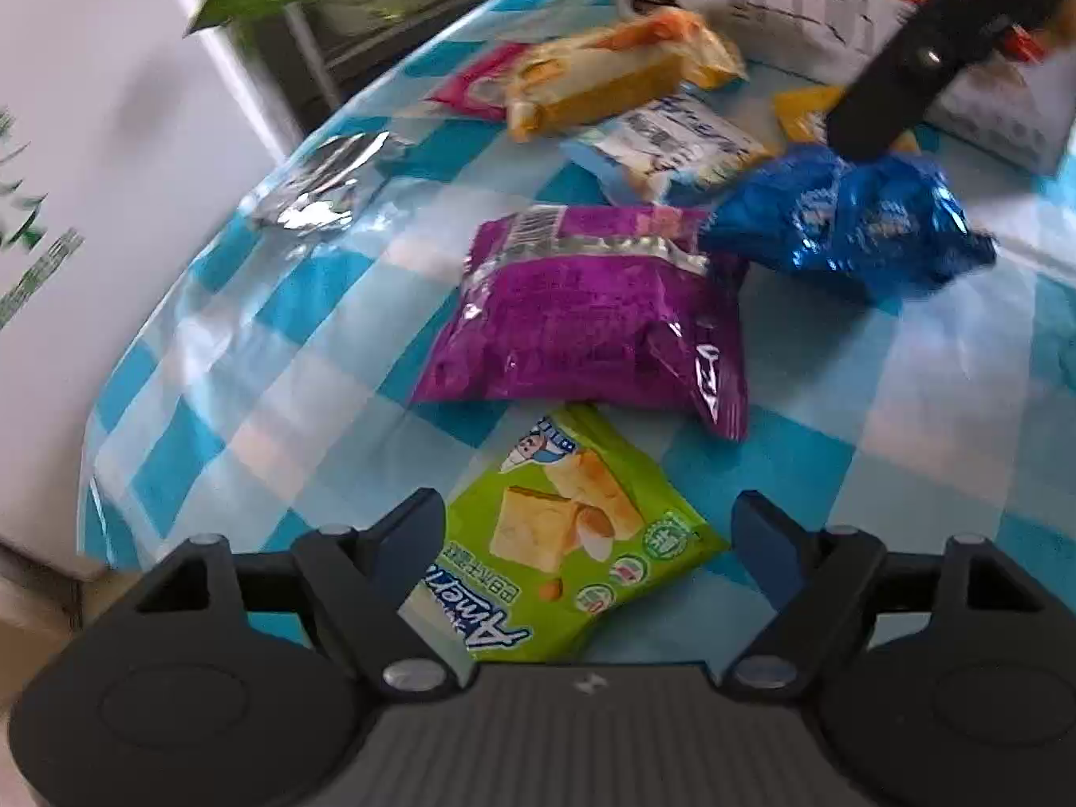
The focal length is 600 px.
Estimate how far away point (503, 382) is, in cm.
18.6
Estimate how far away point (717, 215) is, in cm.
17.7
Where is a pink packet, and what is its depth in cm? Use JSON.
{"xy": [598, 303], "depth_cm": 18.1}
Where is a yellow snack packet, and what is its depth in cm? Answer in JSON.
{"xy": [589, 77], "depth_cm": 25.9}
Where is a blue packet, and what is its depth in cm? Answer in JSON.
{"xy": [886, 224], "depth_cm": 15.7}
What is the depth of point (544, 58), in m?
0.27
